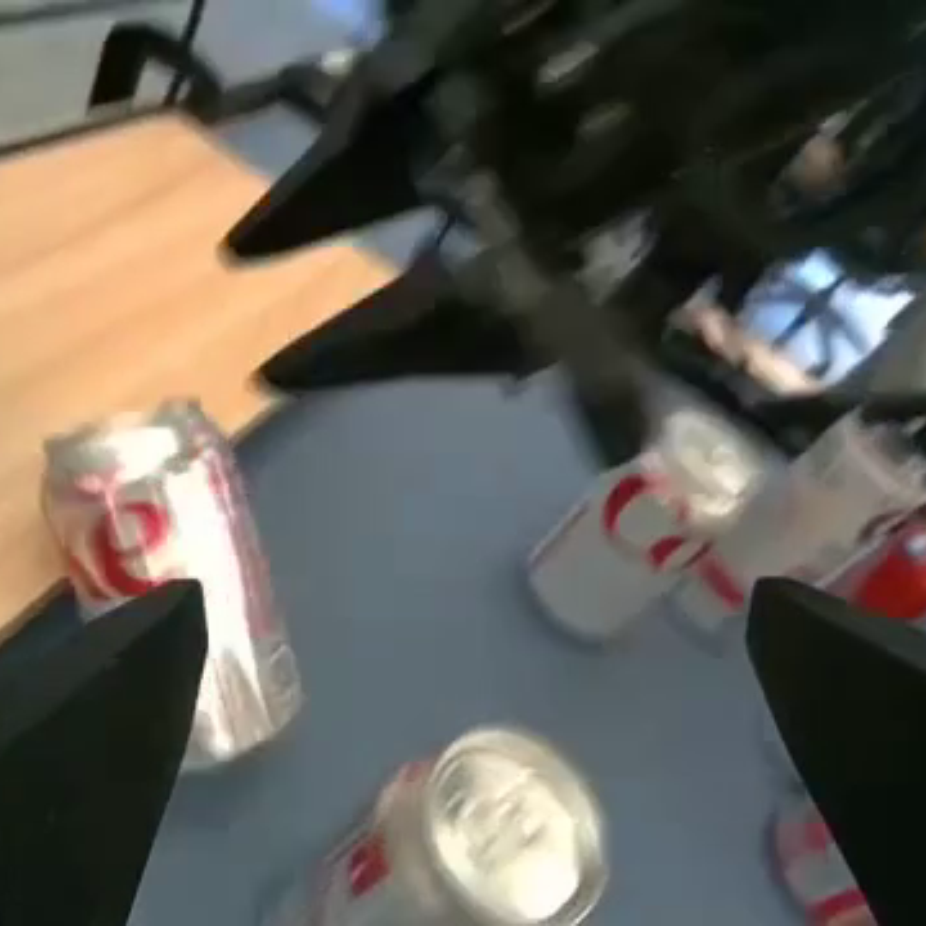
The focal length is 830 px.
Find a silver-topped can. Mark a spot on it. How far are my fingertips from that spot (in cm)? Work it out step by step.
Where the fingertips would meet: at (478, 616), depth ≈ 11.0 cm
Silver-topped can: at (670, 500), depth ≈ 39.5 cm
Ahead = object depth − fingertip depth = 39.5 − 11.0 = 28.5 cm
Right of the fingertips ≈ 11.8 cm
Down from the fingertips ≈ -0.5 cm
Distance = √(ahead² + right² + down²) = √(28.5² + 11.8² + (-0.5)²) = 30.9 cm
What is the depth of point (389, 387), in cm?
53.5
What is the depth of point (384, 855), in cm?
22.4
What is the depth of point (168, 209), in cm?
47.0
